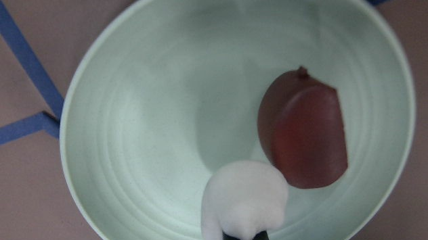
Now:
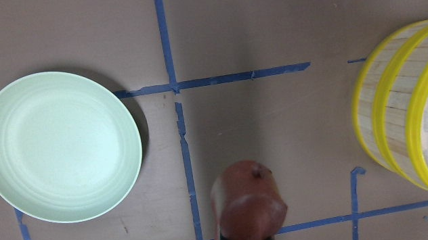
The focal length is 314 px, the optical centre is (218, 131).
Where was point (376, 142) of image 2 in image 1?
out of view
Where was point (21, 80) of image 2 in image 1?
[130, 18]
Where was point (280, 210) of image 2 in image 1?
moved
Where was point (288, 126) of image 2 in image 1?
out of view
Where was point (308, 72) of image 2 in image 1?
out of view
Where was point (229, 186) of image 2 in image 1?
moved
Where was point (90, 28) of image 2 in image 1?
out of view
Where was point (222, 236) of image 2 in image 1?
on the gripper
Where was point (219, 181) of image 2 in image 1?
moved
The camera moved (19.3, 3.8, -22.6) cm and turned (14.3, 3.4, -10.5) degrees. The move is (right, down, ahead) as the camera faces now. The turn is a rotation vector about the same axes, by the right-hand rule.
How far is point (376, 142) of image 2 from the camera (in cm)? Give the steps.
Match in image 1: out of view, so can't triangulate
Depth ≈ 39.6 cm
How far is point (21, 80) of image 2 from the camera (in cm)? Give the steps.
Match in image 1: (130, 18)
Lens distortion: small
Corrected for the turn = (130, 18) rotated by (-14.3, -3.4, 10.5) degrees = (130, 84)
Disparity in x = 130 − 21 = 109 px
Pixels from centre = 130 − 218 = -88 px
Depth = (focal length × move right − pixels from centre × move ahead) / disparity = (314 × 19.3 − (-88) × (-22.6)) / 109 = (6060.2 − 1988.8) / 109 = 4071.4 / 109 = 37.4 cm
